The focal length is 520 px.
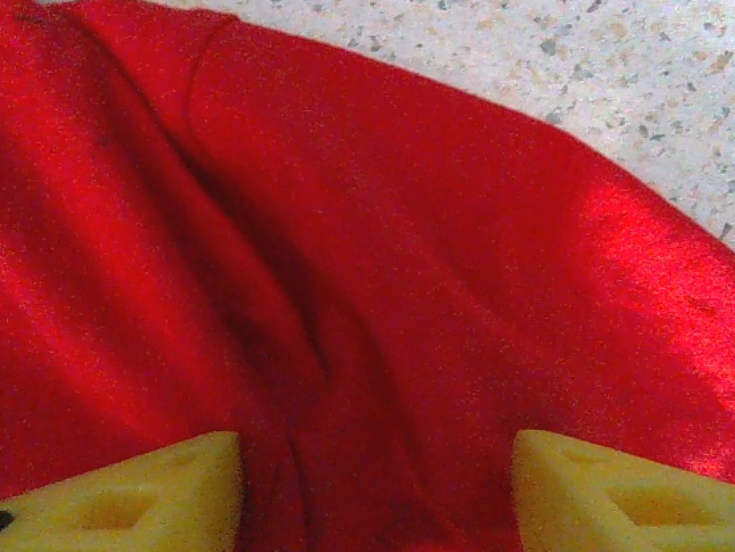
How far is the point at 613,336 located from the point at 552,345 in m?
0.020

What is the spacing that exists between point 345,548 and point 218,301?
5.5 cm

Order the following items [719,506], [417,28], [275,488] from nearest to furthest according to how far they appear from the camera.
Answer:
[719,506] < [275,488] < [417,28]

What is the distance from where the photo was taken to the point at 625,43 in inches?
4.96

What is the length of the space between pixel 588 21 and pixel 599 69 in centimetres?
1.2

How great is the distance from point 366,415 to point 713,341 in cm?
9.5

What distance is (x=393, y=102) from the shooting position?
0.396ft

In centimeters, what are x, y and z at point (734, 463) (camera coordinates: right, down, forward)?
(9.7, 5.0, 13.7)

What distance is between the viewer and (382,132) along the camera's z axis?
0.391ft

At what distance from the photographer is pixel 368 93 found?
12.0 cm

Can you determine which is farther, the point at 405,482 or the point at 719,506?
the point at 405,482

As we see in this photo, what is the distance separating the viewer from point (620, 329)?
0.434ft

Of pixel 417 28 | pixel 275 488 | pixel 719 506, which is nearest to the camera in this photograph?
pixel 719 506

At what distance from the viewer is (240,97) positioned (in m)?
0.107

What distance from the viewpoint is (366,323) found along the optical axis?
11.1 cm

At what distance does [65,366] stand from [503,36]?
0.402 ft

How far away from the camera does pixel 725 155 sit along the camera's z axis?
0.131 metres

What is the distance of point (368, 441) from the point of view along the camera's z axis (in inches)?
4.24

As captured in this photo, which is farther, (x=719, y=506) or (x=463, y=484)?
(x=463, y=484)

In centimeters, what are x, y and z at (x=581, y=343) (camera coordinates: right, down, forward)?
(5.3, 1.7, 12.9)

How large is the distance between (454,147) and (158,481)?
92 millimetres

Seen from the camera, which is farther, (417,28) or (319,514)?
(417,28)

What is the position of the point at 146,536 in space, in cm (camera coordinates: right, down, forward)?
(-2.5, 3.0, 6.0)
